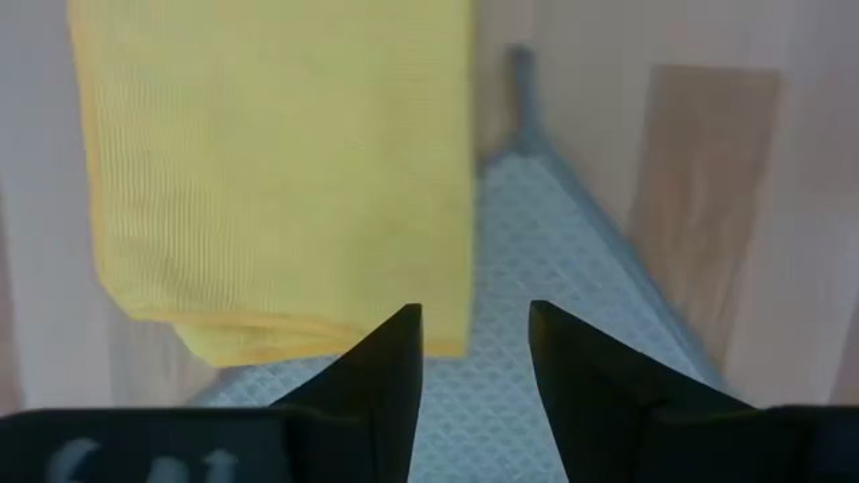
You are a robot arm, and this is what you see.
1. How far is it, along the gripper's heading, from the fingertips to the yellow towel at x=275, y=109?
Estimated 3.1 inches.
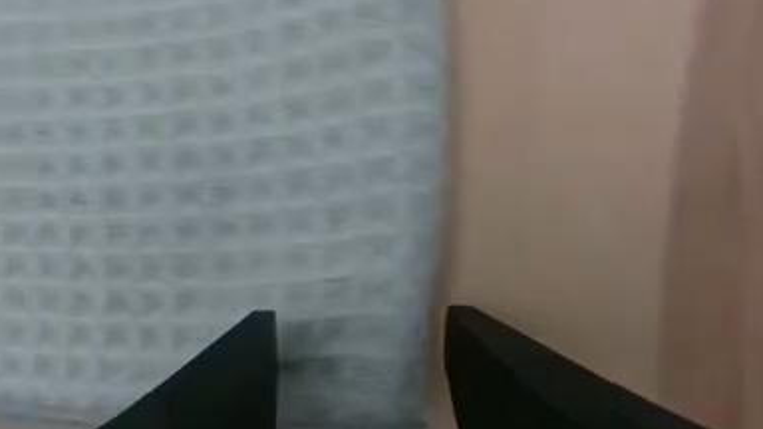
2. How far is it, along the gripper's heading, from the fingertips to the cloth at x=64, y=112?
Estimated 1.4 inches.
